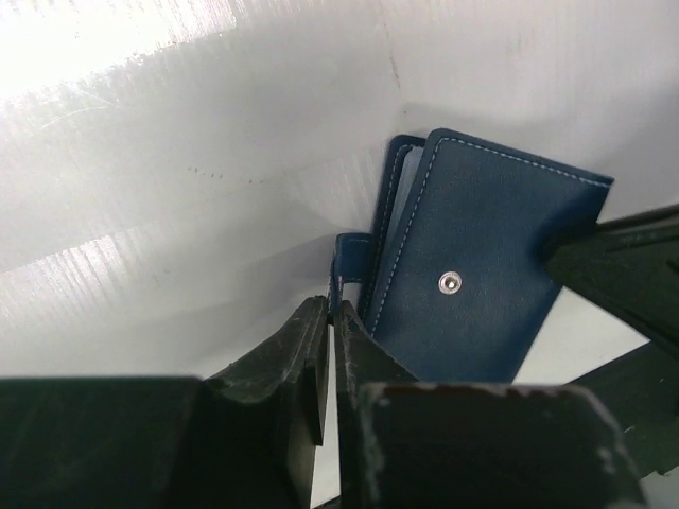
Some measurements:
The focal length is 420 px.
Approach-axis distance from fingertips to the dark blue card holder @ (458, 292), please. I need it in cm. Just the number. 0.7
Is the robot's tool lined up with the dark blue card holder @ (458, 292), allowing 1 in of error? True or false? False.
